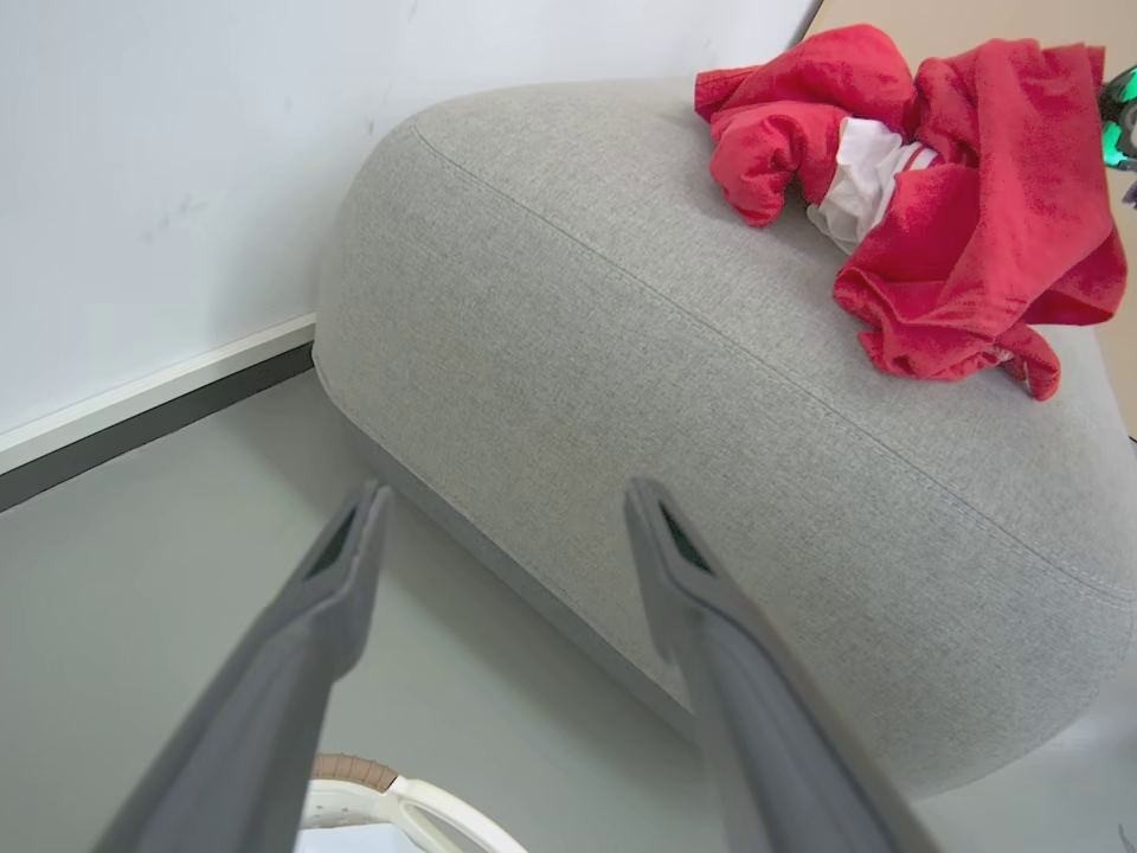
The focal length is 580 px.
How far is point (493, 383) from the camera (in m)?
0.365
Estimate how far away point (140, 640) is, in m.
0.418
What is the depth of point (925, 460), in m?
0.278
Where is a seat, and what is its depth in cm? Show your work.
Pixel: (682, 391)
Opposite edges: (348, 191), (1114, 673)
Apparent size = sqrt((1114 - 348)^2 + (673 - 191)^2) = 905 px
Actual size ≈ 51.5 cm
Depth = focal length * actual size / apparent size = 580 * 51.5 / 905 = 33.0 cm
